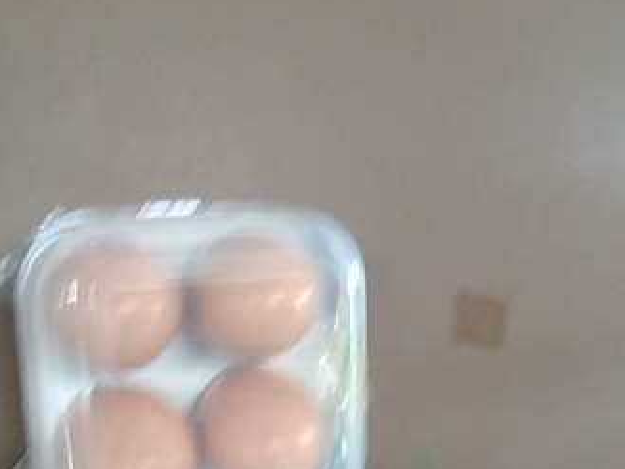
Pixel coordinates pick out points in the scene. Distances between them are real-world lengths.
The spot at (31, 355) is how far from the spot at (130, 236)? Roughly is fine.
50 millimeters.
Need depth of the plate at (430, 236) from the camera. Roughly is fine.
Not found.
Quick sanity check: the eggs at (117, 307) more than 400 millimeters out from the camera? Write 1 for yes and 0 for no.
0
